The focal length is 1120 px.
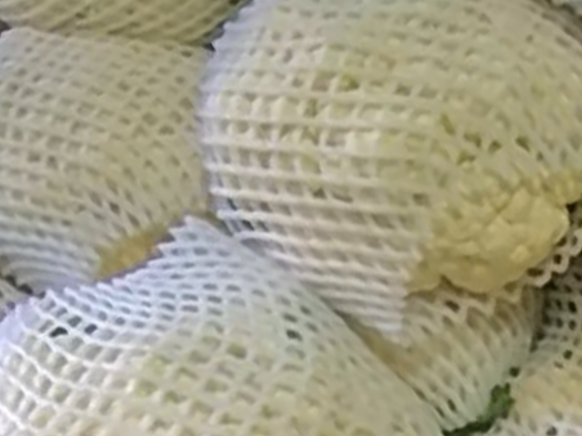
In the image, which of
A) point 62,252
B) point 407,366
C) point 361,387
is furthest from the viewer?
point 62,252

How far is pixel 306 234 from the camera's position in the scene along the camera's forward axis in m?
0.533

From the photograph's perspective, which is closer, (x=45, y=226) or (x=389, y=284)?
(x=389, y=284)

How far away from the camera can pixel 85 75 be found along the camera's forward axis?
668 millimetres

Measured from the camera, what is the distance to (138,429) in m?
0.461

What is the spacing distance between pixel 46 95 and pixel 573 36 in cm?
30.3

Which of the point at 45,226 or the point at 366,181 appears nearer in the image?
the point at 366,181

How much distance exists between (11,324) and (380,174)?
193 millimetres

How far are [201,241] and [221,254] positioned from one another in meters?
0.018

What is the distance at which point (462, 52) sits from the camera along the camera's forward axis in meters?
0.526

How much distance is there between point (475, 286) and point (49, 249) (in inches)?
9.60

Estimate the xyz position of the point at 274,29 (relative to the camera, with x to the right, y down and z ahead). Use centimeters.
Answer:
(-0.8, -9.4, 55.5)

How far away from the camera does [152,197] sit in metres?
0.639

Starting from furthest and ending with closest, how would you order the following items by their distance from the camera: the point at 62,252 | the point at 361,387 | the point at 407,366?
the point at 62,252 > the point at 407,366 > the point at 361,387

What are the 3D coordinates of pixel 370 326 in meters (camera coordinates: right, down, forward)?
(0.037, 0.051, 0.532)

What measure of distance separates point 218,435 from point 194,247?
136 mm

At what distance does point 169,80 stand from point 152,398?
0.264 metres

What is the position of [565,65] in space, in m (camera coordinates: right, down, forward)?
(0.131, -0.073, 0.535)

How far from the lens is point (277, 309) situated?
1.717ft

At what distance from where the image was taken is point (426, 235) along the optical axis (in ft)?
1.671

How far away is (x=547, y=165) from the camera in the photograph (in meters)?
0.524

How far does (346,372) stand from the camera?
0.507m

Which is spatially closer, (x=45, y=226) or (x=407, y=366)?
(x=407, y=366)
